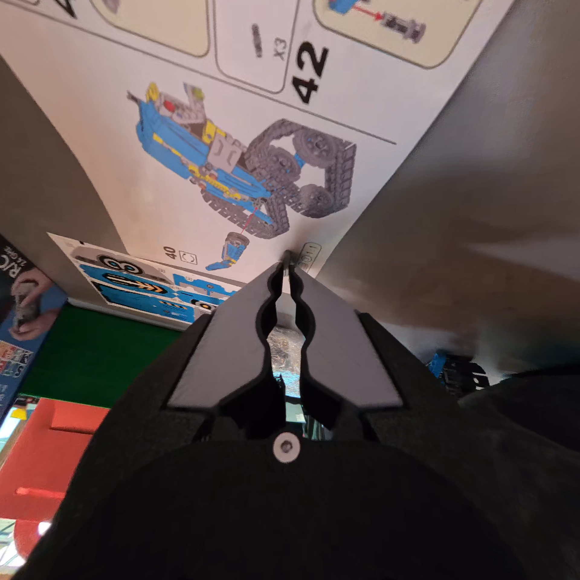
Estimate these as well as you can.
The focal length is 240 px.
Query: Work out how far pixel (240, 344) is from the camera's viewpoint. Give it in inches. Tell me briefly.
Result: Maybe 3.2 inches.
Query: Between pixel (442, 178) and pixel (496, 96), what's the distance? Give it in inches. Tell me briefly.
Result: 1.1 inches
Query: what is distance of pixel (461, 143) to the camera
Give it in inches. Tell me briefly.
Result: 3.3 inches or so.
